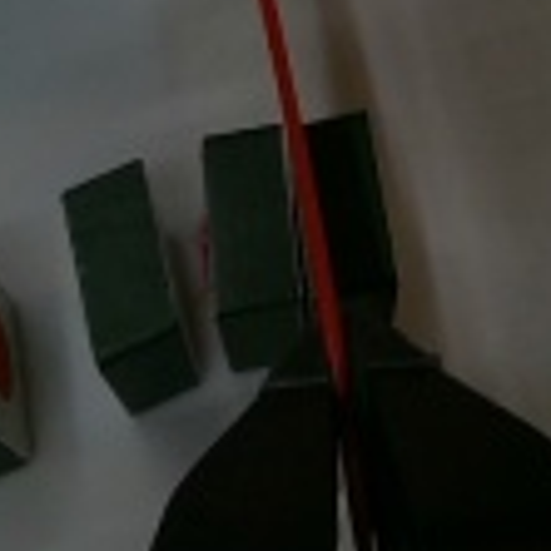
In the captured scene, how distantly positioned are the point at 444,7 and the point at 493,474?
0.491ft

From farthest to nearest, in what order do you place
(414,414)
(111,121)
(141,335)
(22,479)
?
(111,121)
(22,479)
(141,335)
(414,414)

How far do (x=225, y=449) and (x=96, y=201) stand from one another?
0.271 feet

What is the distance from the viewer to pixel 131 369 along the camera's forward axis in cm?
16.5

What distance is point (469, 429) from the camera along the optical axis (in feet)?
0.314

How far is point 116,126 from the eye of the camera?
213 millimetres

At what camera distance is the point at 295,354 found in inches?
4.72

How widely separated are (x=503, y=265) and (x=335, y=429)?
3.91 inches

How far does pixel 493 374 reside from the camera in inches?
7.12

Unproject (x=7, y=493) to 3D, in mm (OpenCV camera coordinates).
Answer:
(-62, 38, 184)

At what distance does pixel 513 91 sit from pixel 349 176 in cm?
6.1

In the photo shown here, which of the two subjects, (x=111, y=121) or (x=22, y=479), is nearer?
(x=22, y=479)

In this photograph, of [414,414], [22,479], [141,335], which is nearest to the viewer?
[414,414]

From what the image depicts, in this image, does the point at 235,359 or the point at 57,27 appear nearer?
the point at 235,359

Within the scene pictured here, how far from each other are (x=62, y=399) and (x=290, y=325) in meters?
0.061

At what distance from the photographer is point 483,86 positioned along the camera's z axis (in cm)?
20.5

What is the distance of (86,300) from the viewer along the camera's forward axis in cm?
16.1

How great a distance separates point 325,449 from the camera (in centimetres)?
9.6

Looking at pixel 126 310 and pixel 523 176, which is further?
pixel 523 176

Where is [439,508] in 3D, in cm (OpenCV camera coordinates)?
(1.8, 1.9, 8.3)

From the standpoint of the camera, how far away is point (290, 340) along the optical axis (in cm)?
17.3

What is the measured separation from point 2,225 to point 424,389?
13.8cm

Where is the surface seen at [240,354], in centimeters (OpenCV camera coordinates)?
(-0.8, 1.3, 17.6)
